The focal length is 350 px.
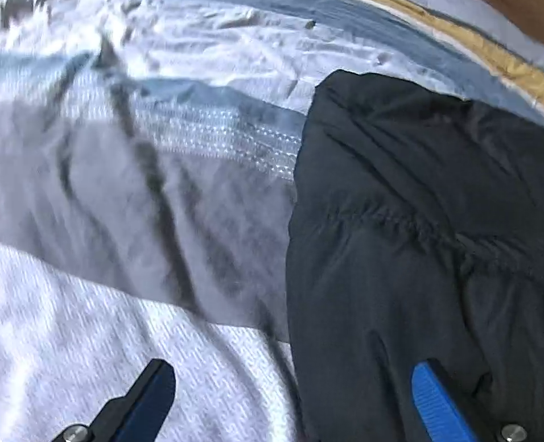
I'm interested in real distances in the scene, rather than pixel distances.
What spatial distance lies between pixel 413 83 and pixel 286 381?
0.843 feet

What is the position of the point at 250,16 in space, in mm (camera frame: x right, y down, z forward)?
(-42, -351, 529)

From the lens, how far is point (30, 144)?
0.895ft

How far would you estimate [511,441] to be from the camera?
5.5 centimetres

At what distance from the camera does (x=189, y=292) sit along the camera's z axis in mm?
233

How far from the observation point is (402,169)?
206mm

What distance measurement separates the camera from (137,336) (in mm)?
206

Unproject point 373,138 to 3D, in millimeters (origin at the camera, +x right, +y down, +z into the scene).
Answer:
(66, -56, 223)

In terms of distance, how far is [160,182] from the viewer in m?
0.28

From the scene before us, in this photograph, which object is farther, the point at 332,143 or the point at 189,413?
the point at 332,143

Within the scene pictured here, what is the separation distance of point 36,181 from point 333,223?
24.8 centimetres

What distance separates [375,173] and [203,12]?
0.49 metres

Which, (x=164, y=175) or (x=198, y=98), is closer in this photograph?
(x=164, y=175)

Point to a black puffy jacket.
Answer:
[463, 253]

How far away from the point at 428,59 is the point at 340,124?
22.81 inches

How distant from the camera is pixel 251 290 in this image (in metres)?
0.24

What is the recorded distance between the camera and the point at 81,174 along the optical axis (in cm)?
26.8

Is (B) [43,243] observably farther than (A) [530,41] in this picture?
No
